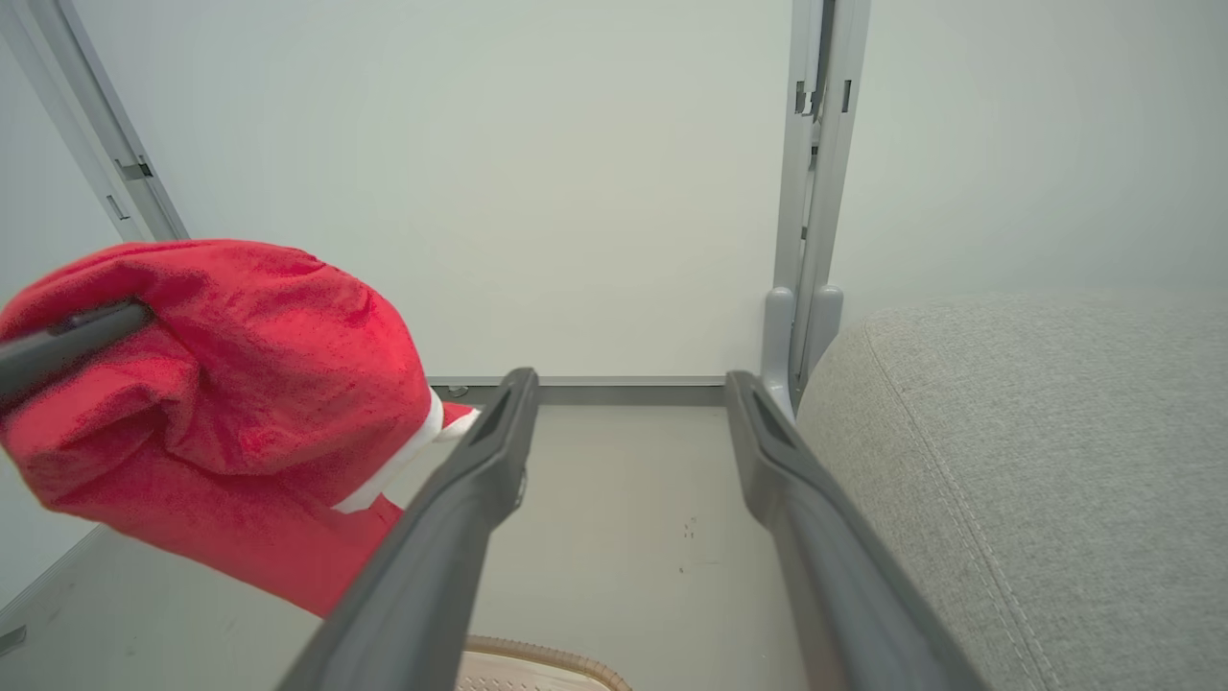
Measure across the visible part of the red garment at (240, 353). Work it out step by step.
Actual span ≈ 12.7 cm
Endpoints: (164, 548), (282, 247)
Span in pixels = √((282 - 164)² + (548 - 247)²) = 323 px
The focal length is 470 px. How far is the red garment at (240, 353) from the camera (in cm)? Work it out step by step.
Depth = focal length × actual span / span in pixels = 470 × 12.7 / 323 = 18.5 cm
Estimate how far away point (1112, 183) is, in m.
0.548
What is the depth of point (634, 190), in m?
0.638
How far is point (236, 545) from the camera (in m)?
0.192
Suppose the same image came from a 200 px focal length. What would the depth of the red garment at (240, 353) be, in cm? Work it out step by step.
Depth = focal length × actual span / span in pixels = 200 × 12.7 / 323 = 7.9 cm
